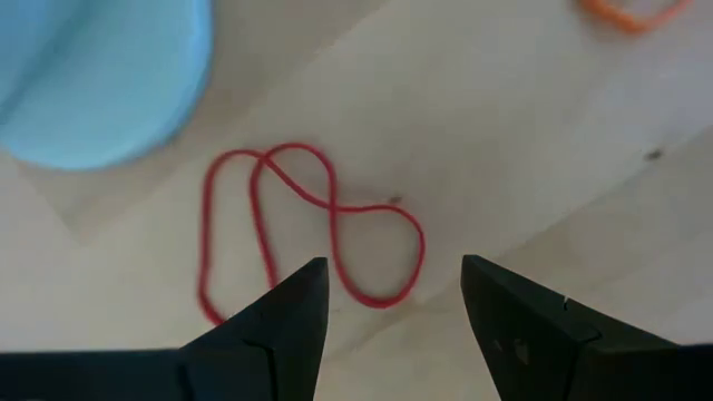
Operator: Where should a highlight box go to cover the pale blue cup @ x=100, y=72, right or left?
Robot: Left
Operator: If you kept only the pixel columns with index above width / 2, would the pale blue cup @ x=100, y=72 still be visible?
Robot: No
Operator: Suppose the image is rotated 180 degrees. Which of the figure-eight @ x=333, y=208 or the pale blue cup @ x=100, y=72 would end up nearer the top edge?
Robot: The figure-eight
